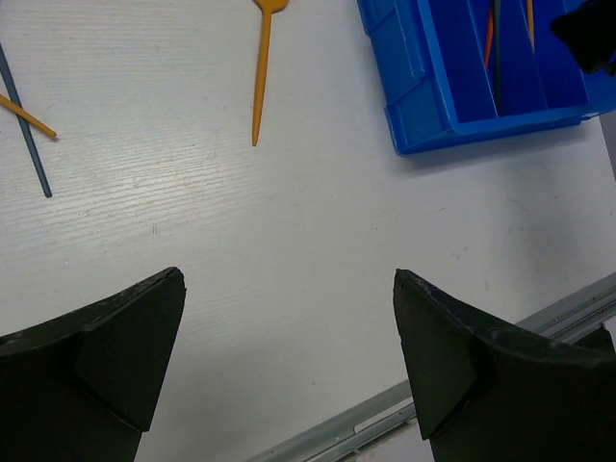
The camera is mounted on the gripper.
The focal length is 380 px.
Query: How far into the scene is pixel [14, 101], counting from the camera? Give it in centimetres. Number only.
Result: 26.7
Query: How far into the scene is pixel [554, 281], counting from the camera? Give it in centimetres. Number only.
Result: 48.5
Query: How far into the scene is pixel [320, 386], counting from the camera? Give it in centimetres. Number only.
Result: 34.3
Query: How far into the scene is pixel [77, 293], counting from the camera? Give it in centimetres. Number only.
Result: 27.3
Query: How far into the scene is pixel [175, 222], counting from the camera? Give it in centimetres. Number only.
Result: 30.5
